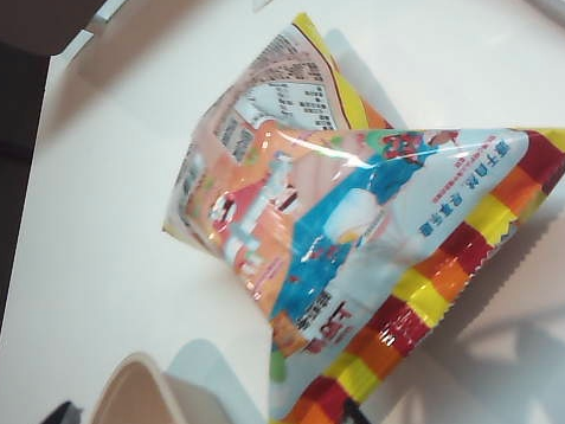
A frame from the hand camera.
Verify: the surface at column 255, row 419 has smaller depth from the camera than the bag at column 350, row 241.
nope
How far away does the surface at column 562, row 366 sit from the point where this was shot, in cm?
around 18.2cm
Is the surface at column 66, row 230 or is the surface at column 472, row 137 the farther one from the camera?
the surface at column 66, row 230
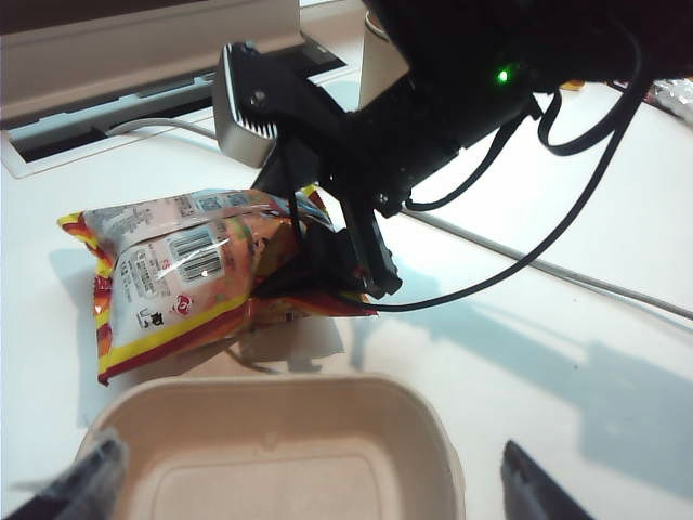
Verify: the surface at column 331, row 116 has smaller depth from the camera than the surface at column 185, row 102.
yep
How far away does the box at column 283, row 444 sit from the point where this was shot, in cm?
around 29.5cm
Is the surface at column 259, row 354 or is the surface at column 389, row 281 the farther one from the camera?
the surface at column 259, row 354
